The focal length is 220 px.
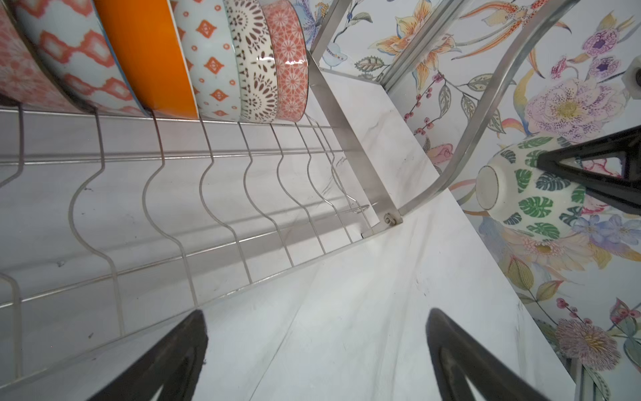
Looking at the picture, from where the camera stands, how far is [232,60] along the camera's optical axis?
17.4 centimetres

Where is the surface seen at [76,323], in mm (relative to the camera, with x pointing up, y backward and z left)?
(-79, -148, 158)

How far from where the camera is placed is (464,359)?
0.237 feet

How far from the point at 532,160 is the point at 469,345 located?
0.249m

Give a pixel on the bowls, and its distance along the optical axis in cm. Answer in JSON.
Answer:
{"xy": [150, 58], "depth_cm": 15.1}

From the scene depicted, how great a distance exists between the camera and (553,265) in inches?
18.25

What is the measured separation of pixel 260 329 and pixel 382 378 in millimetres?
139

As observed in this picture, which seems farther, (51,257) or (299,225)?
(299,225)

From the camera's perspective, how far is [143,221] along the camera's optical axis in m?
0.192

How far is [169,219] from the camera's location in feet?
0.664

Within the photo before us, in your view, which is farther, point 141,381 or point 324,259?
point 324,259

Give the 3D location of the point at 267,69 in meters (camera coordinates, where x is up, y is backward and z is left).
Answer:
(0.103, -0.197, 0.044)

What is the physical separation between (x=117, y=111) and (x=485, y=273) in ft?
1.887

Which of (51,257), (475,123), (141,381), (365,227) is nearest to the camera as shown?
(141,381)

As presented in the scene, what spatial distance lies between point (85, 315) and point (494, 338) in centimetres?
49.6

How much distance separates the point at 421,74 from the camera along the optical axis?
0.612 m

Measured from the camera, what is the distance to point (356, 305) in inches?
10.14

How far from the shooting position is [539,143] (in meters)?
0.239
